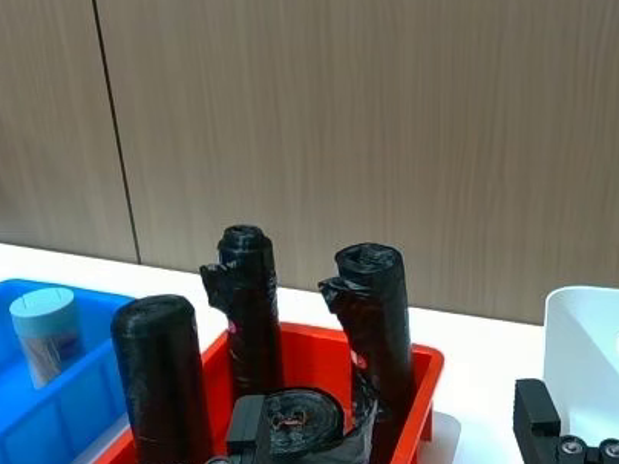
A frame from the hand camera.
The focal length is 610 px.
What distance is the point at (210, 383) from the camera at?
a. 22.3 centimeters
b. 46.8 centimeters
b
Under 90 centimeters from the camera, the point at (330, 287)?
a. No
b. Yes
b
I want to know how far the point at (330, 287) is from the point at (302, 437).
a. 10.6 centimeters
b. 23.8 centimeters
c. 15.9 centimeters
c
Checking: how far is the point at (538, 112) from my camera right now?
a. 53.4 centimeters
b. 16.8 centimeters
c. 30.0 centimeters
a
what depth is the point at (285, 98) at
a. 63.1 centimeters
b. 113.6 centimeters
a
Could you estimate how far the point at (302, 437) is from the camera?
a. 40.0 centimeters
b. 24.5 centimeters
b
